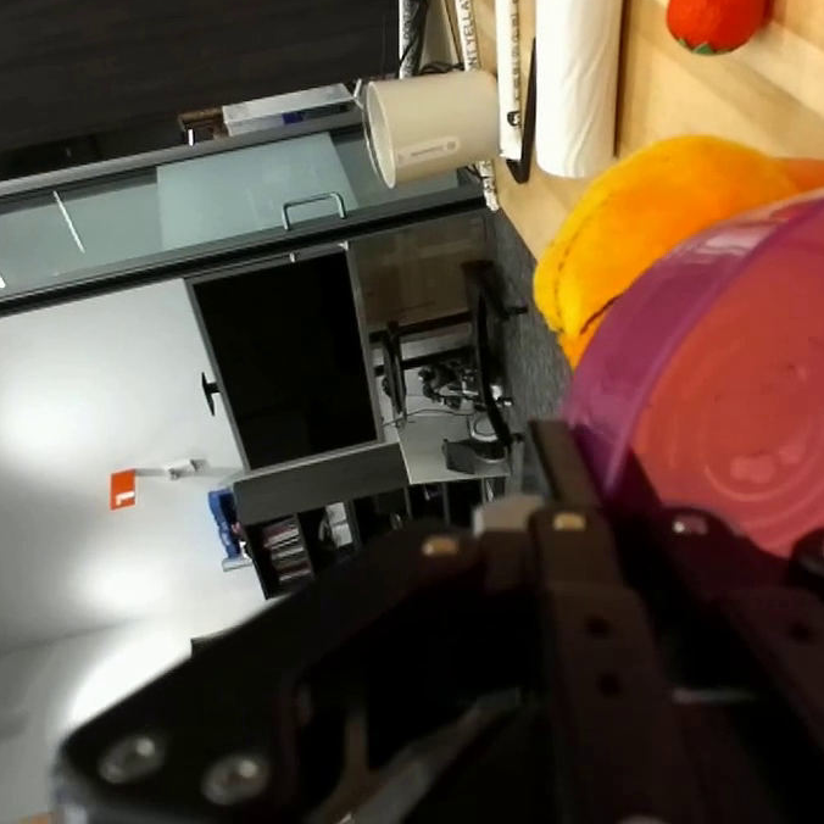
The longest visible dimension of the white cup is 126 millimeters.
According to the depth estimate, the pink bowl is 192 millimeters from the camera.
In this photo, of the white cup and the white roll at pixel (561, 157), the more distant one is the white cup.
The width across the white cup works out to 88 millimeters.
